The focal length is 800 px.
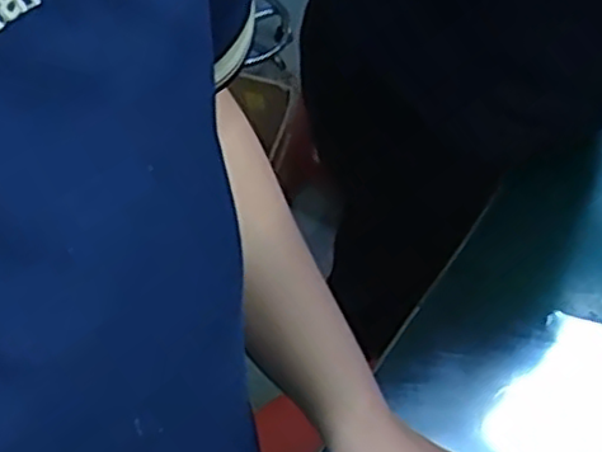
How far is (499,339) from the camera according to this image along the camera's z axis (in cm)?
61.2

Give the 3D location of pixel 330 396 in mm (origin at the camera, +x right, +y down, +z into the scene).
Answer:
(16, 91, 428)

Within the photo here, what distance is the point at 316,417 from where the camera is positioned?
43.7 cm

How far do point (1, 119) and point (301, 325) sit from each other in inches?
10.84

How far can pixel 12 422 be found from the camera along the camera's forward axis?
17.8cm

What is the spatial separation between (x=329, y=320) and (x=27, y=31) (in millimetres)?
291

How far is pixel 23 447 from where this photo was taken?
0.182 meters

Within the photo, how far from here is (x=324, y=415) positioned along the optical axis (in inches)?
17.05

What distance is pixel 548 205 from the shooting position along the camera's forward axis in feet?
2.854

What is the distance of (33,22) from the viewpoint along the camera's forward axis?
0.579 feet

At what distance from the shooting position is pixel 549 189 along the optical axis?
32.77 inches

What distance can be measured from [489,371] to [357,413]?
211 mm

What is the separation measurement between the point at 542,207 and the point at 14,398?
770 mm

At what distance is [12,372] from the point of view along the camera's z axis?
0.175m

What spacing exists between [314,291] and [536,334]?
0.256 meters

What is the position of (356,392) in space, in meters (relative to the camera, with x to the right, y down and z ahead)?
(0.030, 0.089, 0.429)

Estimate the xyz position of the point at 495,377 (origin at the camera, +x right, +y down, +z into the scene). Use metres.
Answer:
(0.147, 0.114, 0.602)
